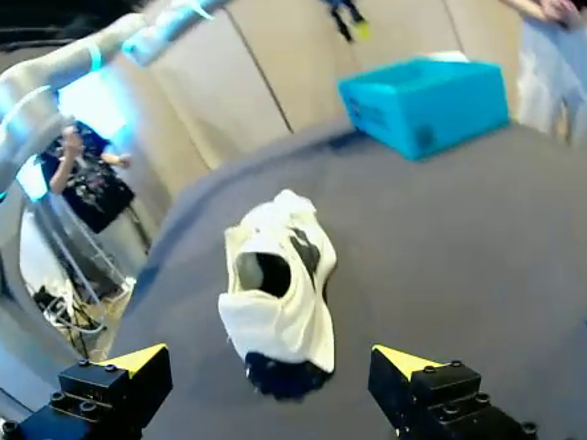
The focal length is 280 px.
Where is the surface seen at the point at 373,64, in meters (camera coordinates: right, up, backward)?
(0.571, 1.104, -1.693)

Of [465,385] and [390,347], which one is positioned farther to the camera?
[390,347]

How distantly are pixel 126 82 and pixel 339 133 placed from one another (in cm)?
178.2

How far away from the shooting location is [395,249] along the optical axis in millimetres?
339

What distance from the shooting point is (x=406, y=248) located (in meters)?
0.333

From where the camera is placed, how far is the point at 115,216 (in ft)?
4.247

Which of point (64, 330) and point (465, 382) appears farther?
point (64, 330)

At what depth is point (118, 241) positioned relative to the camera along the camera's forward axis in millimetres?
1352

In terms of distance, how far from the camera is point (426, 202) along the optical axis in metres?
0.390

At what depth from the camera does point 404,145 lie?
0.499m

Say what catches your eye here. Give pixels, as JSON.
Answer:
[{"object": "shoe", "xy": [280, 288]}]

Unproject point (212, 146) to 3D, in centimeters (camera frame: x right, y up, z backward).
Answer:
(-59.1, 55.9, -197.4)

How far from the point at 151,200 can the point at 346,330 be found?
2165mm

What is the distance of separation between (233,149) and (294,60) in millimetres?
765

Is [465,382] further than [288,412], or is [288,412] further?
[288,412]

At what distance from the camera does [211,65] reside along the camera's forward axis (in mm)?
1549

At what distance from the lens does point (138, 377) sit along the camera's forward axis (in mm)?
76

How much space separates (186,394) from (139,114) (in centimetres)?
207.9
